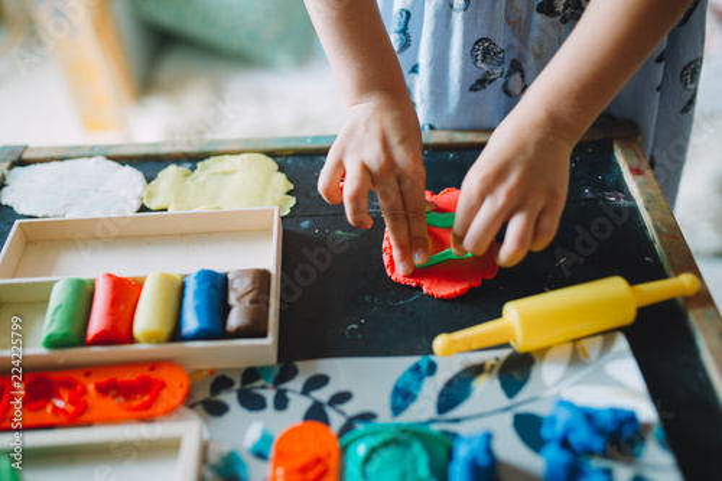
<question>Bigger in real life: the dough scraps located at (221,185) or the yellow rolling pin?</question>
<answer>The yellow rolling pin</answer>
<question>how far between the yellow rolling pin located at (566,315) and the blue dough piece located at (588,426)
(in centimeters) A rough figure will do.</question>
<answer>7 centimetres</answer>
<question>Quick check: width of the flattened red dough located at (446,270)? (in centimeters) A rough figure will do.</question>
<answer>7 centimetres</answer>
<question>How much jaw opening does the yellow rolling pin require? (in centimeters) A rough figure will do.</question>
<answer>3 centimetres</answer>
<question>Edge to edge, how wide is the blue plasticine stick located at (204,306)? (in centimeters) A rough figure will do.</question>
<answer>3 centimetres</answer>
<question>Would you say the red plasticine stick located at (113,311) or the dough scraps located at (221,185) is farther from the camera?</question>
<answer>The dough scraps</answer>
